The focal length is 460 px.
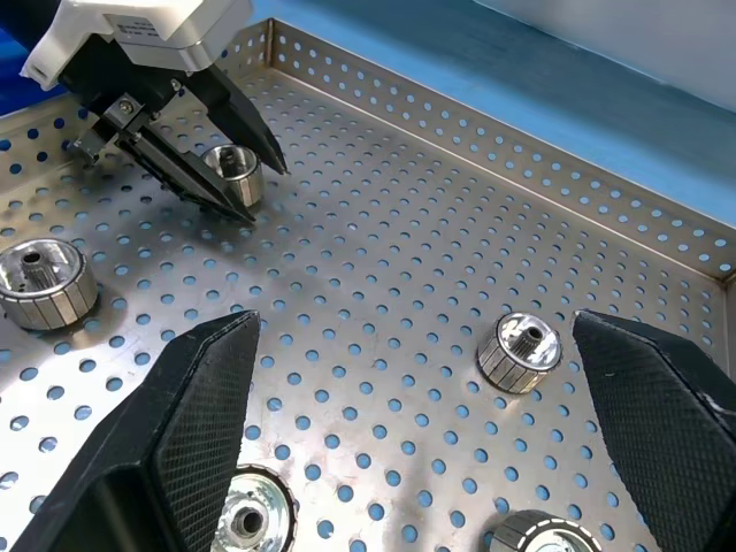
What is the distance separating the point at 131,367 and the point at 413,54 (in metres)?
0.384

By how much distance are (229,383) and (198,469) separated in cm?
1.8

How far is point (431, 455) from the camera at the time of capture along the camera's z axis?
19.7cm

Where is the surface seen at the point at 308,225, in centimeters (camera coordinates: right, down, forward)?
(-3.2, -3.0, 26.9)

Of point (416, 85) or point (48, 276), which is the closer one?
point (48, 276)

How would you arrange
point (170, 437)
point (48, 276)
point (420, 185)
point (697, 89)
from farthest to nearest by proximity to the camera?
point (697, 89)
point (420, 185)
point (48, 276)
point (170, 437)

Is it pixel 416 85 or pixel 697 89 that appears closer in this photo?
pixel 416 85

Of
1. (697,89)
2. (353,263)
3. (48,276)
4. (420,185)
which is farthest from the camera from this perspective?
(697,89)

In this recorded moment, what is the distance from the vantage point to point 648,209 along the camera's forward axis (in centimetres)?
31.2

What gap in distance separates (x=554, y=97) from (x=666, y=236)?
0.194 metres

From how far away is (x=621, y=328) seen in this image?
0.083 meters

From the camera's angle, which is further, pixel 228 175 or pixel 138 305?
pixel 228 175

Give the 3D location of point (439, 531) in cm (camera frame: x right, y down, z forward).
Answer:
(3.1, 10.2, 17.8)

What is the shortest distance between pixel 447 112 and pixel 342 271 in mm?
166

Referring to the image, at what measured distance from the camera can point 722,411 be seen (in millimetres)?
60

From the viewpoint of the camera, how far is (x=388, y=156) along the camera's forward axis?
331 millimetres

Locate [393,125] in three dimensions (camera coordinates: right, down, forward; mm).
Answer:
(25, -120, 359)

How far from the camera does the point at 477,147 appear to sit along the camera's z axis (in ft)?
1.120

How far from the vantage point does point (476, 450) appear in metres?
0.203

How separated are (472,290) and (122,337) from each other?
0.183 meters

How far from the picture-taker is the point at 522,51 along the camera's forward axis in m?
0.497

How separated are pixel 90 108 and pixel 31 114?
0.170 feet

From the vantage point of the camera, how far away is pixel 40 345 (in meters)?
0.191
